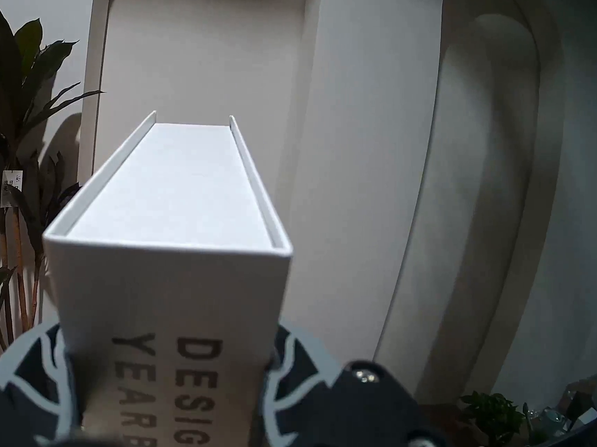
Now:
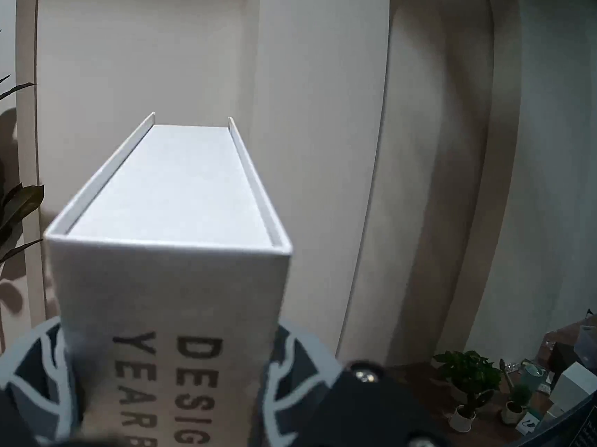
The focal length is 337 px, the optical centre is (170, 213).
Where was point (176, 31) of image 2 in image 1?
[234, 55]
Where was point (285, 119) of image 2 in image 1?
[333, 145]
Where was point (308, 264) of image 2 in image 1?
[346, 291]
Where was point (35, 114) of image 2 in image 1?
[96, 120]
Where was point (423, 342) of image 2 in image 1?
[451, 384]
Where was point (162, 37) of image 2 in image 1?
[221, 59]
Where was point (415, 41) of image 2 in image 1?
[464, 79]
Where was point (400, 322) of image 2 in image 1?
[430, 360]
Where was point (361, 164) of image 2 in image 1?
[405, 195]
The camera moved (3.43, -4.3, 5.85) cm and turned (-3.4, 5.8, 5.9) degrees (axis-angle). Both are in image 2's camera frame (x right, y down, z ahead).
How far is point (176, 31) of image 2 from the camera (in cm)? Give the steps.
In image 1: (234, 55)
Lens distortion: small
Corrected for the turn = (234, 55) rotated by (3.4, -5.8, -5.9) degrees = (183, 28)
Parallax in x = 183 - 176 = 7 px, too small to triangulate
Estimated depth ≈ 123.2 cm
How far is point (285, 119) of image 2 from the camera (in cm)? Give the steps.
In image 1: (333, 145)
Lens distortion: small
Corrected for the turn = (333, 145) rotated by (3.4, -5.8, -5.9) degrees = (286, 113)
Parallax in y = 113 - 119 = -6 px, too small to triangulate
Estimated depth ≈ 115.2 cm
